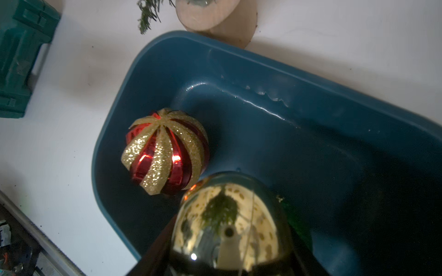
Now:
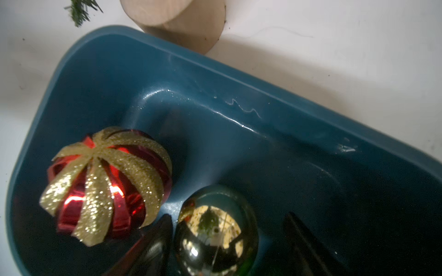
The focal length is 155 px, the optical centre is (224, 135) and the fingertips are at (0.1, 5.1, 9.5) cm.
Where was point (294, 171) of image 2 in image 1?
[316, 152]
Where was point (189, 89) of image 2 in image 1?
[223, 82]
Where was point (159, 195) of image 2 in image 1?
[202, 161]
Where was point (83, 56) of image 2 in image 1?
[150, 55]
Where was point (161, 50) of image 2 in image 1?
[210, 48]
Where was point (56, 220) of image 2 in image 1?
[131, 172]
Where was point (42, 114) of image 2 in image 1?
[119, 98]
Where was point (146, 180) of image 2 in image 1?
[194, 147]
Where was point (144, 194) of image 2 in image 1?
[192, 158]
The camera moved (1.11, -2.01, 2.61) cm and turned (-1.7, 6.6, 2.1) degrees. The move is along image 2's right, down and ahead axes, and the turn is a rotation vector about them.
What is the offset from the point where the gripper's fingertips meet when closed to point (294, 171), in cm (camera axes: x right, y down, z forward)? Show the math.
Same point in image 1: (316, 152)
Lens distortion: small
With the camera's turn undone = (316, 152) rotated by (1.7, -6.6, -2.1) degrees = (294, 144)
Shift in y = 144 − 171 = -27 px
Pixels from centre = 144 − 135 = 9 px
Depth = (focal length × move down − pixels from centre × move ahead) / shift = (155 × (-2.01) − 9 × 2.61) / (-27) = (-311.55 − 23.49) / (-27) = -335.04 / (-27) = 12.4 cm
Right of the camera ≈ 5.6 cm
Down from the camera ≈ 2.7 cm
Offset = (right, down, depth) − fingertips = (5.6, 2.7, 12.4) − (0.1, 5.1, 9.5) = (5.5, -2.4, 2.9) cm
Between the fingers? no
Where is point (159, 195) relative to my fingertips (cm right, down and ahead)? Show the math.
Same point in image 1: (202, 161)
Lens distortion: small
With the camera's turn undone = (202, 161) rotated by (1.7, -6.6, -2.1) degrees = (184, 158)
Shift in y = 158 − 195 = -37 px
Pixels from centre = 158 − 135 = 23 px
Depth = (focal length × move down − pixels from centre × move ahead) / shift = (155 × (-2.01) − 23 × 2.61) / (-37) = (-311.55 − 60.03) / (-37) = -371.58 / (-37) = 10.0 cm
Right of the camera ≈ -4.3 cm
Down from the camera ≈ 3.6 cm
Offset = (right, down, depth) − fingertips = (-4.3, 3.6, 10.0) − (0.1, 5.1, 9.5) = (-4.4, -1.5, 0.5) cm
Between the fingers? maybe
